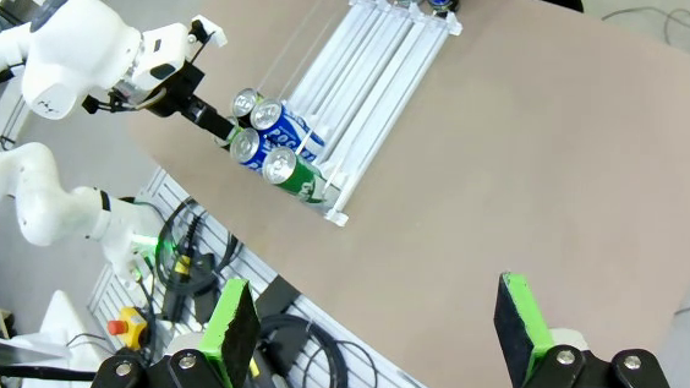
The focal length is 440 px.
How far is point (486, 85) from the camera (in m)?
0.662
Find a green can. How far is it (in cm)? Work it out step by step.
Pixel: (285, 170)
Edges: (292, 194), (310, 163)
Size in pixels = √((310 - 292)² + (194 - 163)²) = 36 px
Real size ≈ 4.8 cm
Distance from the camera = focal length · real size / size in pixels = 440 · 4.8 / 36 = 58.7 cm
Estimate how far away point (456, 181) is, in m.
0.622
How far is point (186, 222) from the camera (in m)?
0.975
